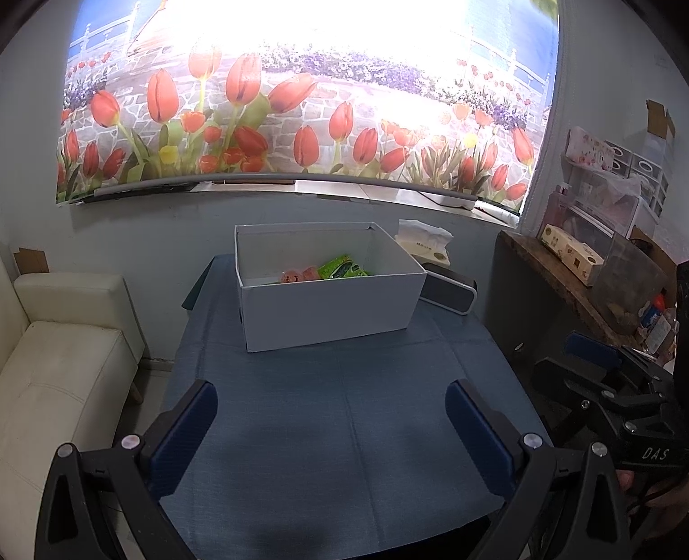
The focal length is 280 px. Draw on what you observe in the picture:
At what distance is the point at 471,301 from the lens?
533 millimetres

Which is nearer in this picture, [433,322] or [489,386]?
[489,386]

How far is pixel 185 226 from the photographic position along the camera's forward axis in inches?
25.92

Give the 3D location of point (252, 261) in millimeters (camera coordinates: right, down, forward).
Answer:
(-181, -38, 528)

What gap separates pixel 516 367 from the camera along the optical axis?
126.7 centimetres

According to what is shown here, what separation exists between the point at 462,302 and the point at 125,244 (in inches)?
36.03

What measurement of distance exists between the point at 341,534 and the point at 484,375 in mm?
344

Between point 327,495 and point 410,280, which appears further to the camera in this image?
point 410,280

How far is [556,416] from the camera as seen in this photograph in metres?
0.969

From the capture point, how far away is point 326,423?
31.4 centimetres

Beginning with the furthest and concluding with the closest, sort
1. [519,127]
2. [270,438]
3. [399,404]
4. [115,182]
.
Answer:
1. [519,127]
2. [115,182]
3. [399,404]
4. [270,438]

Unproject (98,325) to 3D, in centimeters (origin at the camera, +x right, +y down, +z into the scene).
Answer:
(-81.6, 13.1, 63.9)

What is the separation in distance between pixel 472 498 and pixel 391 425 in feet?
0.502

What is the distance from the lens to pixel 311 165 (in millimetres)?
626

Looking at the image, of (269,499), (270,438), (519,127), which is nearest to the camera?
(269,499)

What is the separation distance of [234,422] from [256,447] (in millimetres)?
43

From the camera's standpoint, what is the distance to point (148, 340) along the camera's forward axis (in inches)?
33.35

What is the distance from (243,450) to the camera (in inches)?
10.23

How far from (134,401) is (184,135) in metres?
0.933

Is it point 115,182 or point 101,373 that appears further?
point 101,373

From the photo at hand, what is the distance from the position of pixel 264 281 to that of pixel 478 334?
17.70 inches

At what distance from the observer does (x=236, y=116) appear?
1.676 ft

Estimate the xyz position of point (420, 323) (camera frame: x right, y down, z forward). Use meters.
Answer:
(0.147, 0.082, 0.514)
